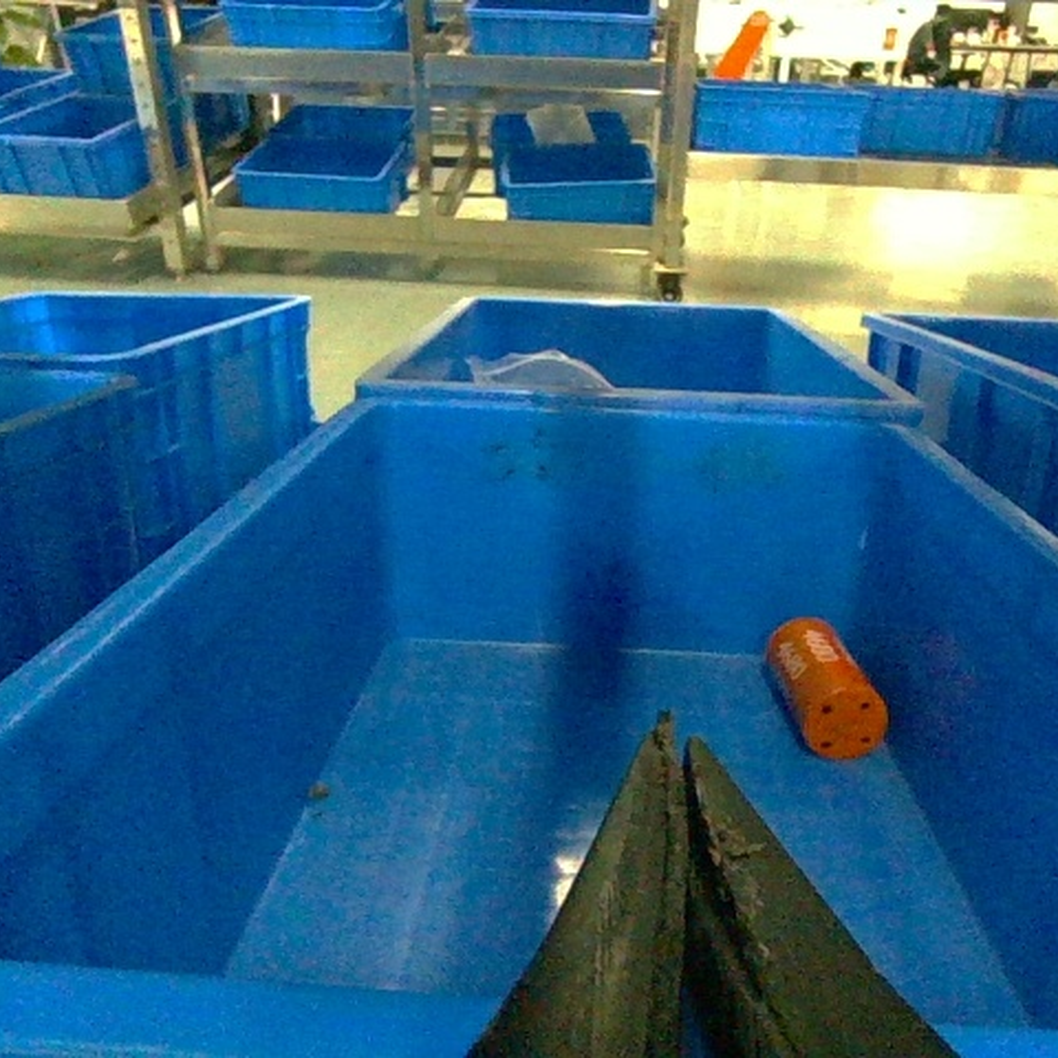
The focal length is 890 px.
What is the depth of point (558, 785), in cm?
44.2
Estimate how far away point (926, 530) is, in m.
0.436
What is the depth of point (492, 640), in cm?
55.8
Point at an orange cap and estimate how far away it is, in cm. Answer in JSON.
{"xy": [827, 686], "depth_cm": 45.0}
